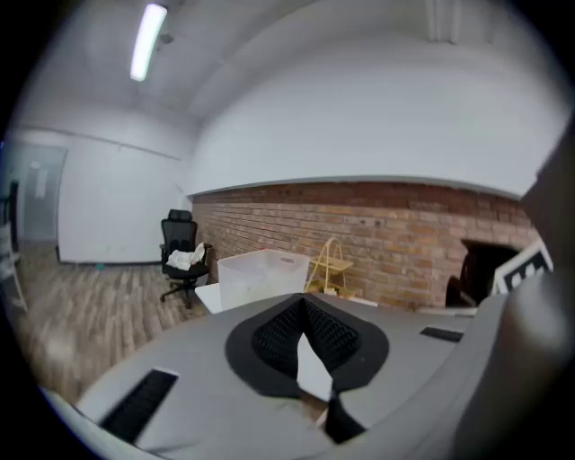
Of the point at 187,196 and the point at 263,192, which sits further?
the point at 187,196

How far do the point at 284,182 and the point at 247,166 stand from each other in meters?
0.466

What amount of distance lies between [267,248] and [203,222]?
1.489m

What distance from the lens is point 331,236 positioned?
0.821 metres

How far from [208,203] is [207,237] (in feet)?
1.707

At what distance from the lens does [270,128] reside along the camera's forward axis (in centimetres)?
101.1

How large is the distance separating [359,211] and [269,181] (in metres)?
0.666

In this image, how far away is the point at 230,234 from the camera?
1.425m

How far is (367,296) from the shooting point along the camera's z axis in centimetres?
66.3

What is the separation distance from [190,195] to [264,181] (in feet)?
6.847

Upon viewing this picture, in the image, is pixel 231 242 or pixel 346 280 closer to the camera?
pixel 346 280

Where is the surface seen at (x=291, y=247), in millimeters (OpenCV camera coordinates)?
(-20, 151, 971)

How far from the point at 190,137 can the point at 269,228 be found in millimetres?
2907

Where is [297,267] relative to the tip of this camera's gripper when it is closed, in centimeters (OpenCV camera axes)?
(1.0, 15.2, 55.4)

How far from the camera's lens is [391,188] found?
64.3 centimetres

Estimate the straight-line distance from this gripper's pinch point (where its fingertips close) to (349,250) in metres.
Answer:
0.722

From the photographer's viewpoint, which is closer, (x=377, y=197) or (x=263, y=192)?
(x=377, y=197)

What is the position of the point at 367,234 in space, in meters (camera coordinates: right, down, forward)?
(0.409, 0.041, 0.707)

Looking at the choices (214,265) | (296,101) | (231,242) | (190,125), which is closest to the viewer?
(296,101)

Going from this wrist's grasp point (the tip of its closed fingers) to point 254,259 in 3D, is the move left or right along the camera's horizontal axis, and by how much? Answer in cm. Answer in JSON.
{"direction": "left", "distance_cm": 19.6}

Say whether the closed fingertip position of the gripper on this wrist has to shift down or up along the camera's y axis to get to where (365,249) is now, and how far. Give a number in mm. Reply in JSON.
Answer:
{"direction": "down", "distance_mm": 74}

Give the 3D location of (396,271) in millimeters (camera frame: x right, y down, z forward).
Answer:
(546, 241, 600)

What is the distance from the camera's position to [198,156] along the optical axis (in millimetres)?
2080

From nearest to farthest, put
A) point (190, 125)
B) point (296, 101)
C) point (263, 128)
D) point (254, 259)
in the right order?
point (254, 259) → point (296, 101) → point (263, 128) → point (190, 125)

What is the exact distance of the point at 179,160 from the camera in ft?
6.657

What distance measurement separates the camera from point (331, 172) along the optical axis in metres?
0.708

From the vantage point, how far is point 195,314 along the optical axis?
4.133 ft
